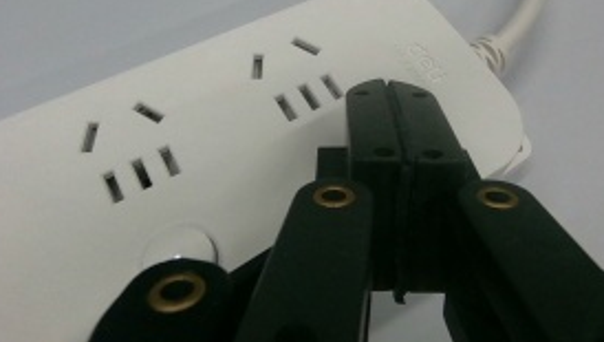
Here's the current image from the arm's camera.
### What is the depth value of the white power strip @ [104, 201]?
Approx. 11.1 centimeters.

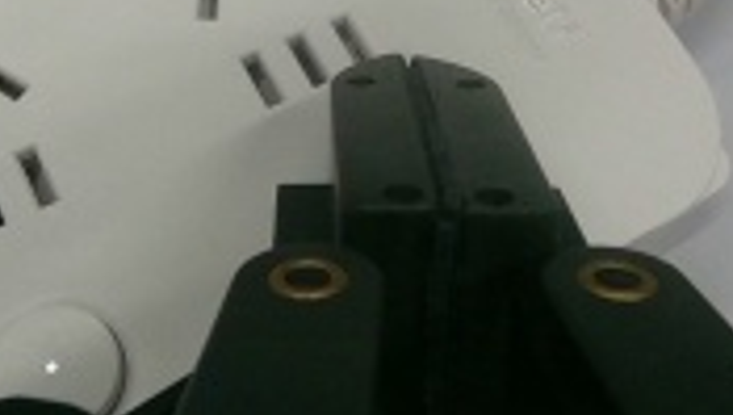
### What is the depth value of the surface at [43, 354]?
Approx. 10.1 centimeters.

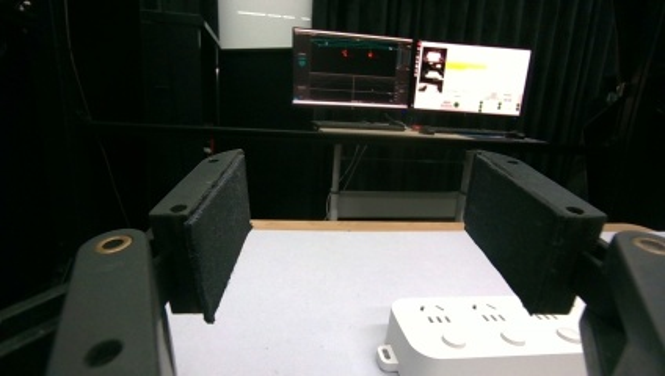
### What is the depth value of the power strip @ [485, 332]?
Approx. 23.0 centimeters.

